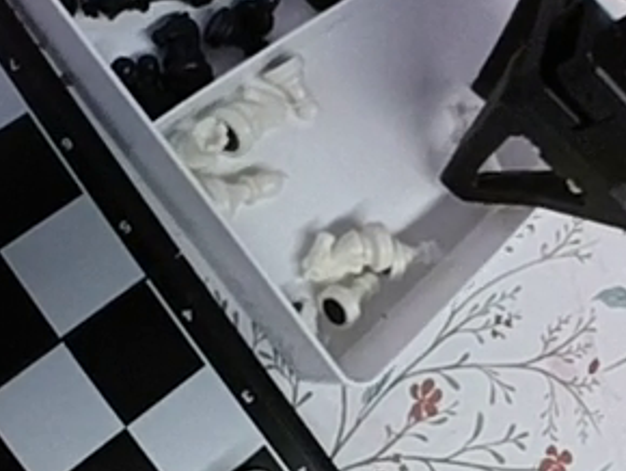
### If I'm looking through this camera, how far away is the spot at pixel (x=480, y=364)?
Approximately 283 mm.

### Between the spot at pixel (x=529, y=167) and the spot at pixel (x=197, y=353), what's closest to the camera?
The spot at pixel (x=197, y=353).

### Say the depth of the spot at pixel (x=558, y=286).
Approximately 308 mm.

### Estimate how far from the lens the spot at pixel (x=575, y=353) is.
Approximately 306 mm.

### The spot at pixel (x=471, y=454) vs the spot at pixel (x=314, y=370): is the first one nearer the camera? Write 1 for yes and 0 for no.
0

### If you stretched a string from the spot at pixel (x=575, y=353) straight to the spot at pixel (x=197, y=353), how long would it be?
Approximately 173 mm.

